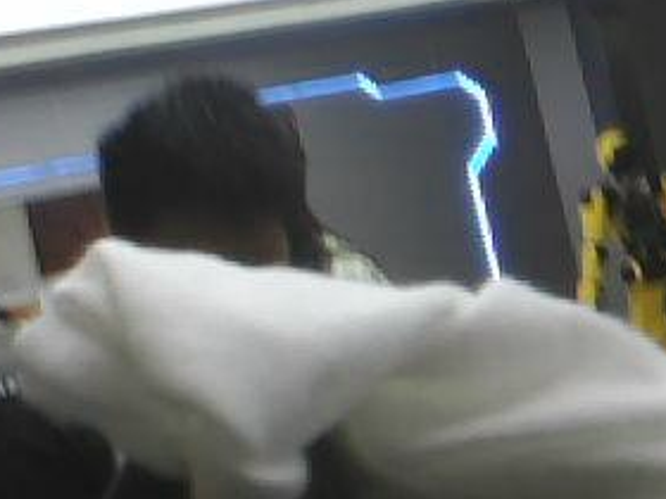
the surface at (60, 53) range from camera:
5.49 m
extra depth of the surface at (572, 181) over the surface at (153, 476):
6.26 m
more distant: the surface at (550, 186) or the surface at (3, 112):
The surface at (550, 186)
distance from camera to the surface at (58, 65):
5.57 m
